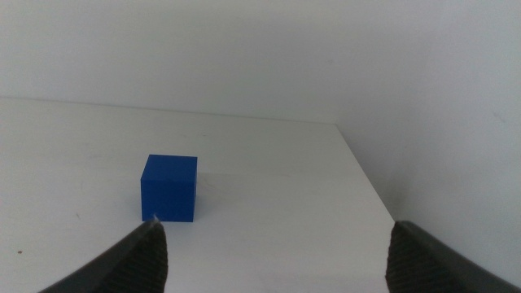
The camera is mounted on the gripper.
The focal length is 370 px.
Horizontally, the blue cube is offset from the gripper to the left.
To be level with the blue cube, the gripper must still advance 22.6 centimeters.
